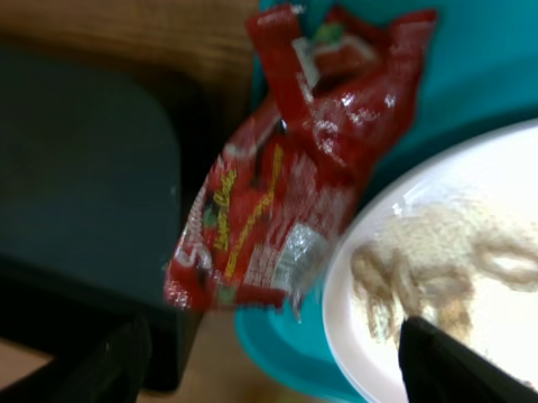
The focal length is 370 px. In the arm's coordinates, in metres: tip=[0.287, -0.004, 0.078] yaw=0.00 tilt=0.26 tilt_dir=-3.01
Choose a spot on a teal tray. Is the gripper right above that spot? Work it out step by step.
Teal tray: at (532, 56)
Spot straight below the gripper: (308, 229)
Offset right in the picture ≈ 0.068 m
Offset up in the picture ≈ 0.062 m
Picture right, in the arm's axes = (cos(yaw), sin(yaw)) = (cos(0.00), sin(0.00)) = (1.000, 0.000)
Picture up, in the arm's axes = (-sin(yaw), cos(yaw)) = (0.000, 1.000)
Move = offset right · picture right + offset up · picture up = 0.068 · (1.000, 0.000) + 0.062 · (0.000, 1.000) = (0.068, 0.062) m
Target = tip + move = (0.287, -0.004) + (0.068, 0.062) = (0.355, 0.058) m
Distance to move = √(0.068² + 0.062²) = 0.092 m
Lined up (within 0.02 m)? 0.092 ≥ 0.02, so no
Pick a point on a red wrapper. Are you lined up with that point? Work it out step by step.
Red wrapper: at (290, 172)
Spot straight below the gripper: (308, 229)
Offset right in the picture ≈ -0.007 m
Offset up in the picture ≈ 0.023 m
Picture right, in the arm's axes = (cos(yaw), sin(yaw)) = (cos(0.00), sin(0.00)) = (1.000, 0.000)
Picture up, in the arm's axes = (-sin(yaw), cos(yaw)) = (0.000, 1.000)
Move = offset right · picture right + offset up · picture up = -0.007 · (1.000, 0.000) + 0.023 · (0.000, 1.000) = (-0.007, 0.023) m
Target = tip + move = (0.287, -0.004) + (-0.007, 0.023) = (0.280, 0.019) m
Distance to move = √((-0.007)² + 0.023²) = 0.024 m
Lined up (within 0.02 m)? 0.024 ≥ 0.02, so no
